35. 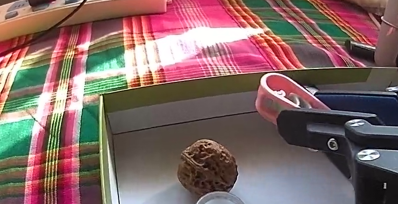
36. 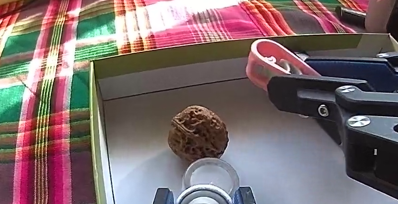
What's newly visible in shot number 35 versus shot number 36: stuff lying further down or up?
up
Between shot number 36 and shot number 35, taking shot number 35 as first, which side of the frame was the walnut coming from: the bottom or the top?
the bottom
